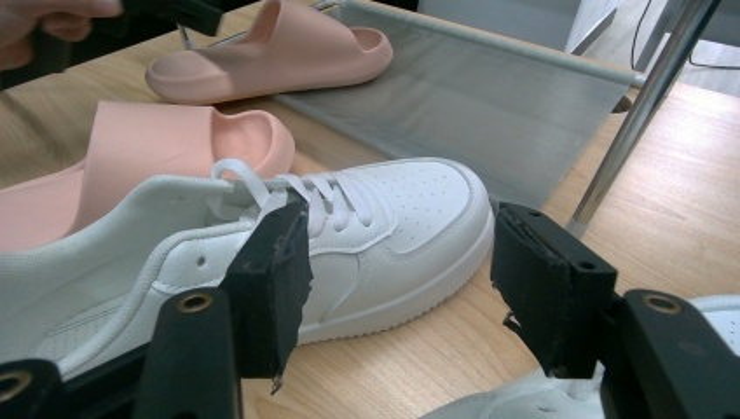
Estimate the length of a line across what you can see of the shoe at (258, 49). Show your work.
Physical size: about 23.7 cm
Endpoints: (152, 64), (380, 33)
Size in the image = sqrt((380 - 152)^2 + (64 - 33)^2) = 230 px
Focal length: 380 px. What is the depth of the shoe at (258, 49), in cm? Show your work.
Distance from the camera = focal length * physical size / size in the image = 380 * 23.7 / 230 = 39.2 cm
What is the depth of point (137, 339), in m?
0.142
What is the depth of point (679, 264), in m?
0.249
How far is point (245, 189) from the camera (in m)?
0.182
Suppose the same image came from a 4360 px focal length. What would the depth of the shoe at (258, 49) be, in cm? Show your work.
Distance from the camera = focal length * physical size / size in the image = 4360 * 23.7 / 230 = 449.3 cm
